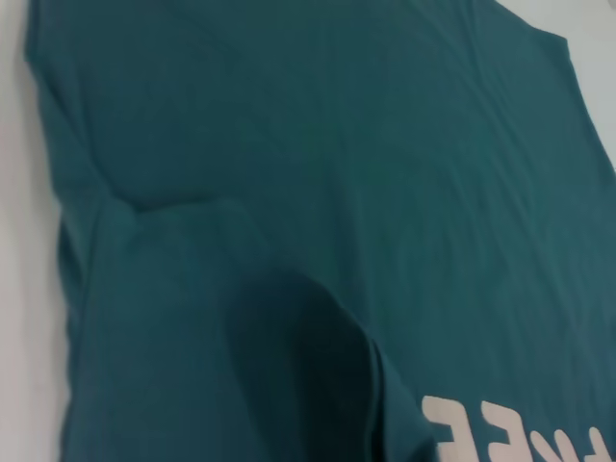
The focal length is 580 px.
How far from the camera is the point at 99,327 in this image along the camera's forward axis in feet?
0.656

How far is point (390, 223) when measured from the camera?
32.7 cm

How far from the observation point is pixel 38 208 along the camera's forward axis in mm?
213

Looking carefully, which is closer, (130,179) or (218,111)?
(130,179)

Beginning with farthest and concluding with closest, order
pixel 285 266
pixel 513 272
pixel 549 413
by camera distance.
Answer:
pixel 513 272
pixel 549 413
pixel 285 266

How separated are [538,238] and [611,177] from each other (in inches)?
7.71

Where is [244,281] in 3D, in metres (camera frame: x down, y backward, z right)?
(0.019, -0.244, -0.024)

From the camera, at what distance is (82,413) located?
18.5 centimetres

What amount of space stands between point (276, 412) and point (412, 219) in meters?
0.157

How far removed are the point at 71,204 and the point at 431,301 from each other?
0.610ft

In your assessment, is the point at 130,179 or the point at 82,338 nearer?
the point at 82,338

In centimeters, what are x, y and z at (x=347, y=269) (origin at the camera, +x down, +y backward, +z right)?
(1.7, -28.6, 2.3)

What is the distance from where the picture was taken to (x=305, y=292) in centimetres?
25.9

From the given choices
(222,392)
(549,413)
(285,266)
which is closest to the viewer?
(222,392)

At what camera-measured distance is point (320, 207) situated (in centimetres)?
30.0

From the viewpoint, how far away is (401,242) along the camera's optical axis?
32.4 cm

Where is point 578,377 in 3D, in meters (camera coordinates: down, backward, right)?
(0.086, -0.356, 0.166)

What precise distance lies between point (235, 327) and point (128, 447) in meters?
0.061

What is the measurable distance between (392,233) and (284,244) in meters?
0.078

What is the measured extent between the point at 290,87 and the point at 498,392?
0.201 meters

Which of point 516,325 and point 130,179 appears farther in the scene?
point 516,325

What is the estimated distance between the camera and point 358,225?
31.0 cm

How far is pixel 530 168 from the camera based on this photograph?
1.533 feet
